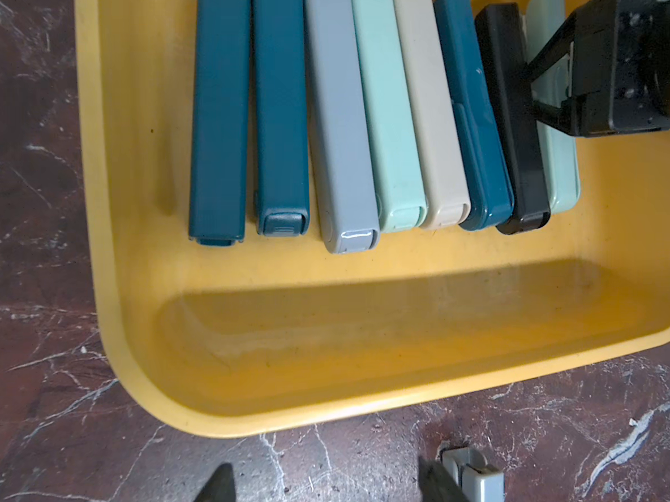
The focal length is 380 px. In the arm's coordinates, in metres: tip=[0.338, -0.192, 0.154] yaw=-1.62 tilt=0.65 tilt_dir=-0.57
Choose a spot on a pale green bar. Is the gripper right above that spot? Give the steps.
Pale green bar: pixel (562, 177)
Where the gripper would land: (270, 406)
Gap right in the picture ≈ 0.202 m
Gap up in the picture ≈ 0.117 m
Picture right, in the arm's axes = (cos(yaw), sin(yaw)) = (cos(-1.62), sin(-1.62)) = (-0.049, -0.999)
Picture up, in the arm's axes = (-sin(yaw), cos(yaw)) = (0.999, -0.049)
Move = gap right × picture right + gap up × picture up = 0.202 × (-0.049, -0.999) + 0.117 × (0.999, -0.049) = (0.107, -0.208) m
Goal = tip + move = (0.338, -0.192) + (0.107, -0.208) = (0.445, -0.400) m
Distance to move = √(0.107² + (-0.208)²) = 0.234 m
Lined up (within 0.02 m)? 0.234 ≥ 0.02, so no
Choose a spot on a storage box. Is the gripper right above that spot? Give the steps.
Storage box: pixel (316, 409)
Where the gripper would land: (270, 406)
Gap right in the picture ≈ 0.019 m
Gap up in the picture ≈ -0.002 m
Picture right, in the arm's axes = (cos(yaw), sin(yaw)) = (cos(-1.62), sin(-1.62)) = (-0.049, -0.999)
Picture up, in the arm's axes = (-sin(yaw), cos(yaw)) = (0.999, -0.049)
Move = gap right × picture right + gap up × picture up = 0.019 × (-0.049, -0.999) + (-0.002) × (0.999, -0.049) = (-0.003, -0.019) m
Goal = tip + move = (0.338, -0.192) + (-0.003, -0.019) = (0.335, -0.211) m
Distance to move = √((-0.003)² + (-0.019)²) = 0.019 m
Lined up (within 0.02 m)? 0.019 < 0.02, so yes
